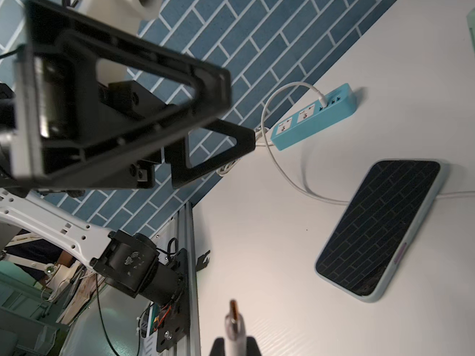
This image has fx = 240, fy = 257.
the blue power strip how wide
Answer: 4.6 cm
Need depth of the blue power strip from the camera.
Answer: 42.5 cm
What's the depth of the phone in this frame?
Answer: 23.9 cm
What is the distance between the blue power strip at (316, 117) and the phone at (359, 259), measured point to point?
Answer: 26.9 cm
